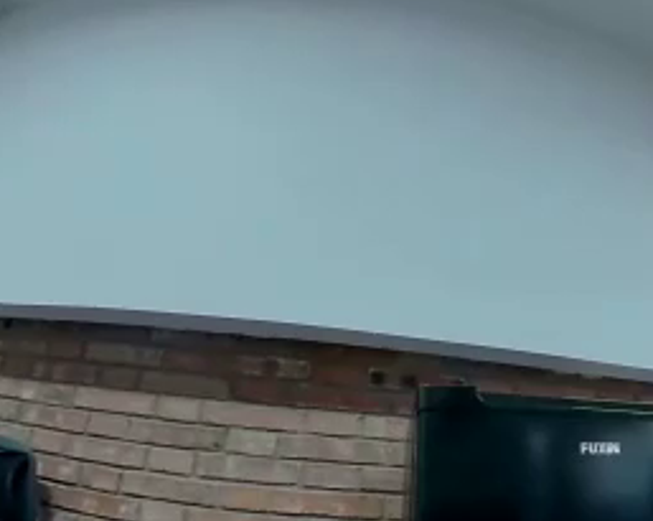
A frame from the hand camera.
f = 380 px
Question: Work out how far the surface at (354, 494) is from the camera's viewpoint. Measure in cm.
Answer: ~73.3 cm

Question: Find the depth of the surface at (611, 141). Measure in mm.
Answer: ~1125 mm

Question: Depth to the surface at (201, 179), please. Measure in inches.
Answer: ~42.5 in

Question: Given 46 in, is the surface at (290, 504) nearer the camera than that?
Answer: Yes

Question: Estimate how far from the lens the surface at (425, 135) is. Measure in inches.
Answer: ~43.9 in

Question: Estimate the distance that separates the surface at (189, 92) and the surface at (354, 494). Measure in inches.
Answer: ~49.5 in

